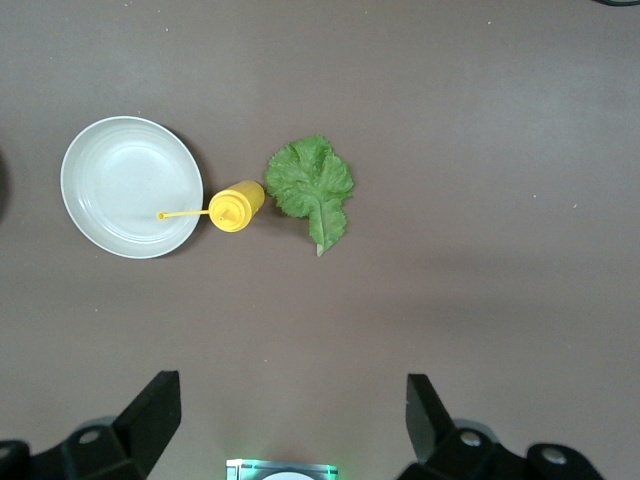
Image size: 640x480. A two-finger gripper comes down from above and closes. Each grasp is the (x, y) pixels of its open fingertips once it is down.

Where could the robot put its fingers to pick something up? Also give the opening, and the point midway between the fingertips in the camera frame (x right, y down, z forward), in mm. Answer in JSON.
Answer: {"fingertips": [[218, 182], [230, 236]], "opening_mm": 64, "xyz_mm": [-112, -36, 445]}

